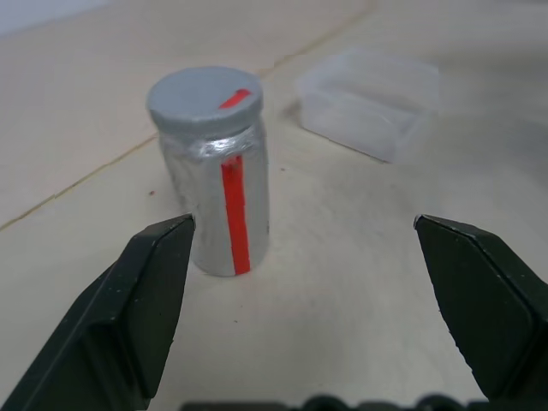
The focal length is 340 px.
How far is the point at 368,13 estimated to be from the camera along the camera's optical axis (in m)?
0.530

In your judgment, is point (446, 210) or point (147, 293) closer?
point (147, 293)

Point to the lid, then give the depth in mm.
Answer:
[204,96], 146 mm

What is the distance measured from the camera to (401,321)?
18.1cm

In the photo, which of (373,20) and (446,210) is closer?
(446,210)

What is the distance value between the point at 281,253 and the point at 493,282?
152 millimetres

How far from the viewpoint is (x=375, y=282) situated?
0.198 m

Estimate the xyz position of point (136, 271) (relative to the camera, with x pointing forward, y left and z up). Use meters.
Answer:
(0.067, 0.027, -0.013)

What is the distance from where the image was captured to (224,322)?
0.184 m

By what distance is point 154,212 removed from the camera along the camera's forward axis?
0.788 ft

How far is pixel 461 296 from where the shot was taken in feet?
0.263

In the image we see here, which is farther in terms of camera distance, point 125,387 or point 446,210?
point 446,210

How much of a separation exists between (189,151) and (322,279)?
4.31 inches

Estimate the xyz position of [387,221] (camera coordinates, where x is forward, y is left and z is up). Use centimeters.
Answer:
(23.1, -7.8, -1.0)

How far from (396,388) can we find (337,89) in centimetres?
28.6

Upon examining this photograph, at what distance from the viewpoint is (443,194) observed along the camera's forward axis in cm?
24.8

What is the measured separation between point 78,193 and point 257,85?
18.1 cm

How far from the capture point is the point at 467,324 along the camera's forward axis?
0.078 m
